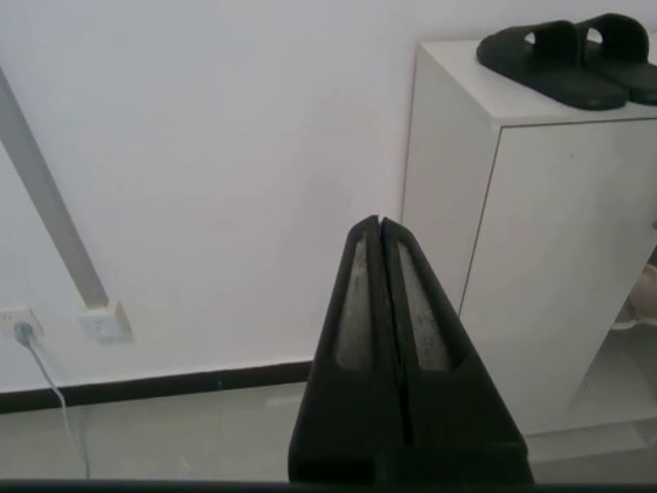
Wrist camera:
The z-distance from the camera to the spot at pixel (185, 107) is 21.8 in.
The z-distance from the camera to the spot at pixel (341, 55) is 21.4 in.
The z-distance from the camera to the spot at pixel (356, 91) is 22.4 in.
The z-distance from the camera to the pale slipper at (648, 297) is 26.3 in.
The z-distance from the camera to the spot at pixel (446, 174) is 18.5 in.
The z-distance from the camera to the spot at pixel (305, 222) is 26.3 in.
